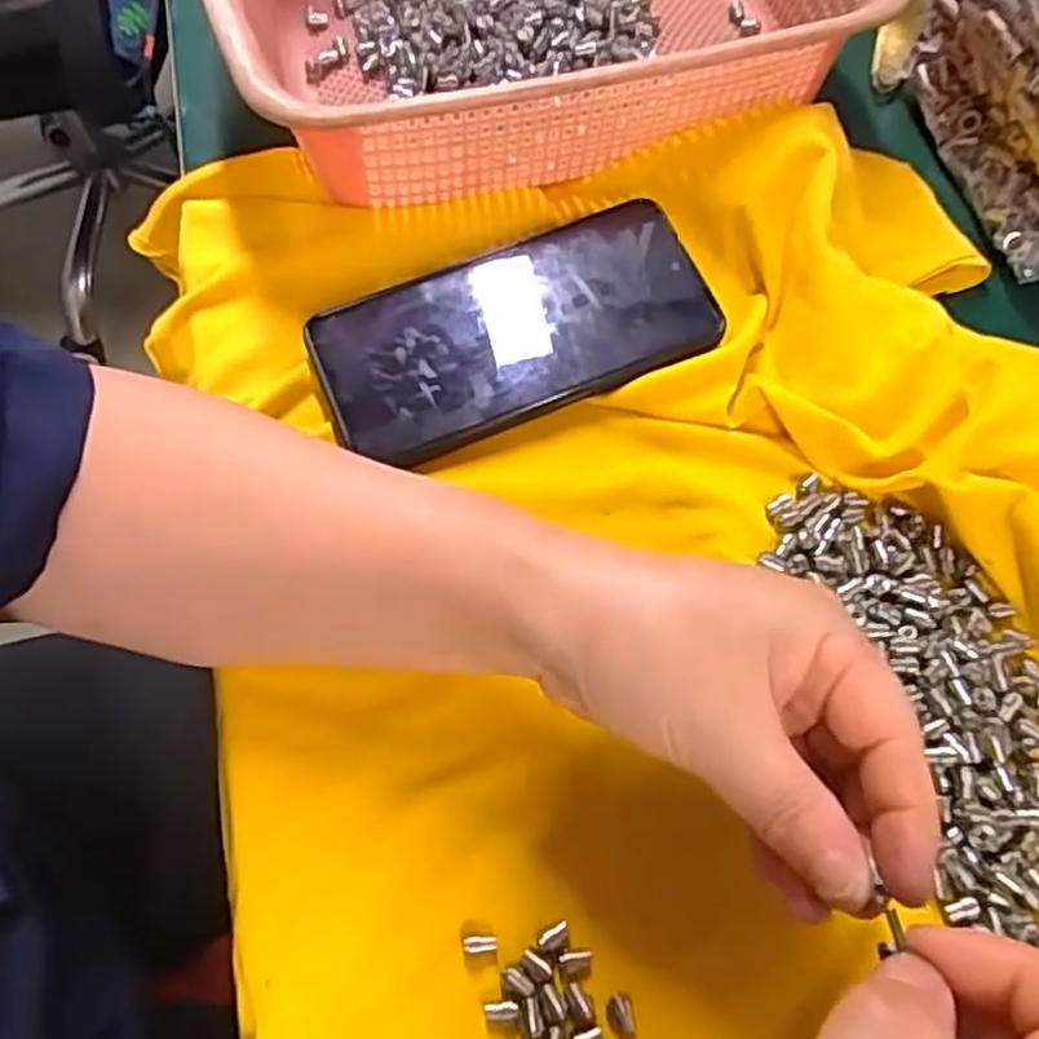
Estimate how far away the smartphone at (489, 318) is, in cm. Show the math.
Edge pixels: (326, 407), (692, 263)
Physical size parallel to the image plane: about 16.1 cm
Apparent size = sqrt((692 - 326)^2 + (407 - 263)^2) = 393 px
Focal length: about 830 px
Distance = focal length * physical size / apparent size = 830 * 16.1 / 393 = 34.0 cm
